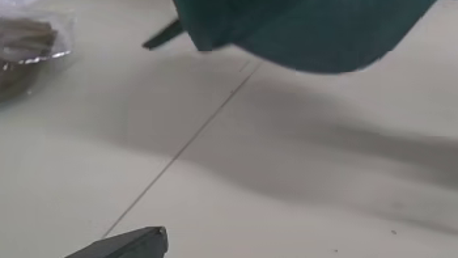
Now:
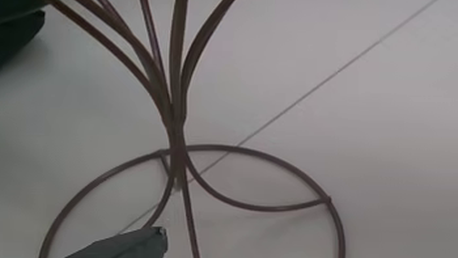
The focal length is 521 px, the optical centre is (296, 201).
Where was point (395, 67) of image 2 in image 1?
[203, 167]
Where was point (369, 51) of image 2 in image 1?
[178, 155]
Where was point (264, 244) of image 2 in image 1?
out of view
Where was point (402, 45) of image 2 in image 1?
[209, 141]
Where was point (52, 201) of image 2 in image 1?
out of view
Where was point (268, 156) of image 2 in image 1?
out of view
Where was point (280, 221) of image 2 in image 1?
out of view
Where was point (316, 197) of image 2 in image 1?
out of view
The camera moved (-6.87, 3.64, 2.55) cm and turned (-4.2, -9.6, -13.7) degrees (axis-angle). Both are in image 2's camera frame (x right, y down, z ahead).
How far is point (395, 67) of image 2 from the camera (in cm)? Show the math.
Match in image 1: (203, 167)
Lens distortion: small
Without the rotation = (203, 167) rotated by (4.2, 9.6, 13.7) degrees = (305, 119)
Parallax in x = 305 - 395 = -90 px
Pixels from centre = 305 - 296 = 9 px
Depth = (focal length * move right - pixels from centre * move ahead) / parallax = (521 * (-6.87) - 9 * 2.55) / (-90) = (-3579.27 - 22.95) / (-90) = -3602.22 / (-90) = 40.0 cm
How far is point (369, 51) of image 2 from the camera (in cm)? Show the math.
Match in image 1: (178, 155)
Lens distortion: small
Without the rotation = (178, 155) rotated by (4.2, 9.6, 13.7) degrees = (284, 102)
Parallax in x = 284 - 369 = -85 px
Pixels from centre = 284 - 296 = -12 px
Depth = (focal length * move right - pixels from centre * move ahead) / parallax = (521 * (-6.87) - (-12) * 2.55) / (-85) = (-3579.27 - (-30.6)) / (-85) = -3548.67 / (-85) = 41.7 cm
